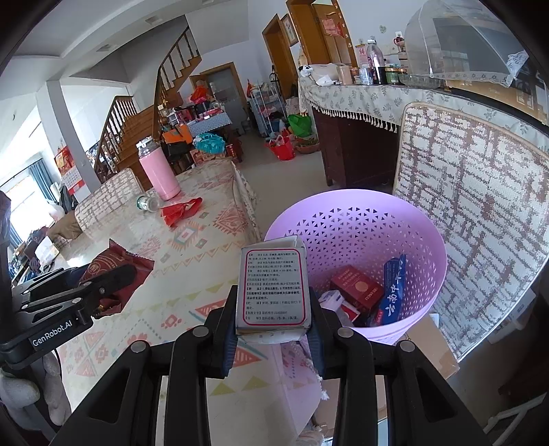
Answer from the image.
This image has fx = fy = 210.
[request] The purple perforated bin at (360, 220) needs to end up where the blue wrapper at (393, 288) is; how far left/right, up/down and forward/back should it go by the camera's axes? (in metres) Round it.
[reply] 0.03 meters right / 0.10 meters down / 0.06 meters back
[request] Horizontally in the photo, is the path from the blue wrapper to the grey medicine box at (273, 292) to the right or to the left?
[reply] left
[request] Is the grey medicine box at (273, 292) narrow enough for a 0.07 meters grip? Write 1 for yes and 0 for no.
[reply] 1
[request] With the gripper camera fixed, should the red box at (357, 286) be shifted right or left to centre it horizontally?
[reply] left
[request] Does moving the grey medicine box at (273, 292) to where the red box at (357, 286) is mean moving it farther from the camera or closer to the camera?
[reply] farther
